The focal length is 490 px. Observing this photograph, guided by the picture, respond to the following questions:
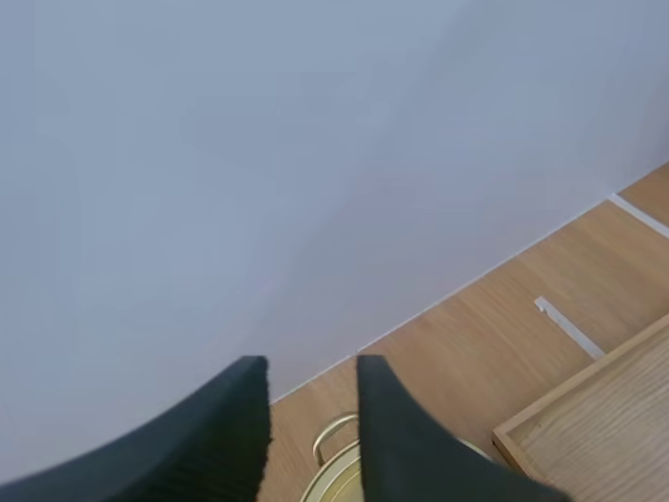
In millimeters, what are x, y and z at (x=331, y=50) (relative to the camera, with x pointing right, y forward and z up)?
(-2, 289, 119)

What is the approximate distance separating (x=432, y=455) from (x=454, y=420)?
15.78 inches

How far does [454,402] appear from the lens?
448 mm

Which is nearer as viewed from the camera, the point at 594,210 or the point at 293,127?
the point at 293,127

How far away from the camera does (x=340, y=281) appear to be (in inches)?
16.82

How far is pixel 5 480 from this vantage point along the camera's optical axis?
38.8cm

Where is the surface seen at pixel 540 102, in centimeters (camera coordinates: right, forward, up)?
(17.4, 40.1, 12.6)

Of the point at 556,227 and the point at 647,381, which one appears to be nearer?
the point at 647,381

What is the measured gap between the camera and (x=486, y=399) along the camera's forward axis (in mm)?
441

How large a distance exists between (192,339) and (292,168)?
6.37 inches

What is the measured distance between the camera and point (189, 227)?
32.2 cm

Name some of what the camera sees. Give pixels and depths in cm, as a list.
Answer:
- tray [657,443]: 37.0 cm

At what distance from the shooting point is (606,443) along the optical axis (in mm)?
381

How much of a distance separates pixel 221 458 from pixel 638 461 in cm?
40.0

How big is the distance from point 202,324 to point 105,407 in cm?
10.2

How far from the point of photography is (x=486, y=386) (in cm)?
45.0

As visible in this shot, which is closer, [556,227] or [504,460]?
[504,460]

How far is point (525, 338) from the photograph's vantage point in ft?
1.539
